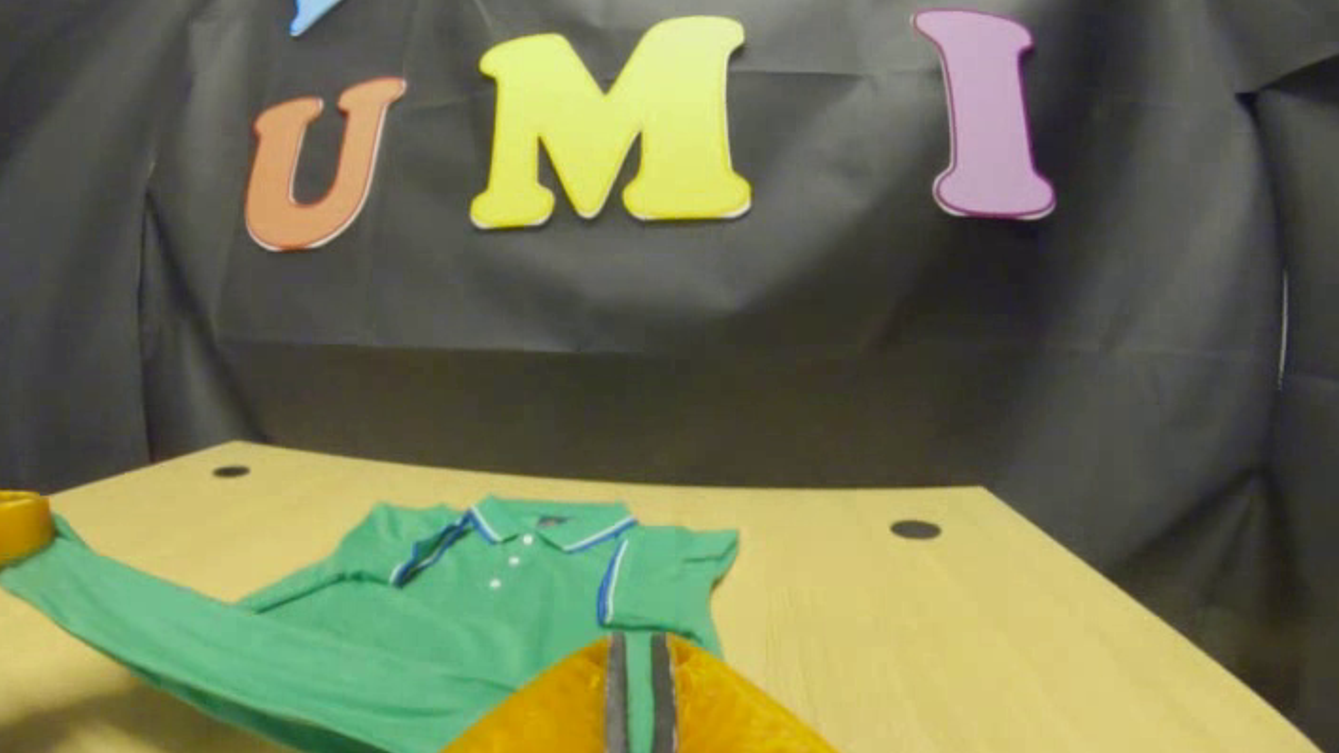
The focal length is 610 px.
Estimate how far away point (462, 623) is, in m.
0.396
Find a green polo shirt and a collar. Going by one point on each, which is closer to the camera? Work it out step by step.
Green polo shirt: pixel (388, 630), depth ≈ 37.8 cm
Collar: pixel (573, 526), depth ≈ 57.5 cm
Comparison: 37.8 < 57.5
Closer to the camera: green polo shirt
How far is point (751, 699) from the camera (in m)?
0.107
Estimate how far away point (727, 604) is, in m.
0.444
